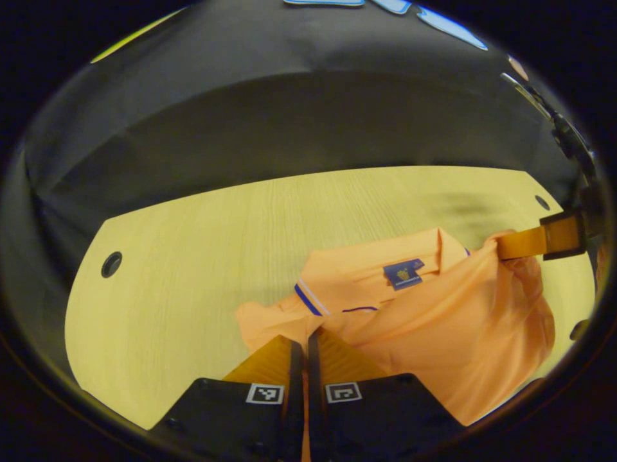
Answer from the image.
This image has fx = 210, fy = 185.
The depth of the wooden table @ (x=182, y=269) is 25.8 cm.
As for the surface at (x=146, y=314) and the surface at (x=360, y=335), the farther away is the surface at (x=146, y=314).
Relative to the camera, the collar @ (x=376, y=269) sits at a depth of 21.9 cm.
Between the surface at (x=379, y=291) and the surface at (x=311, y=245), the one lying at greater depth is the surface at (x=311, y=245).
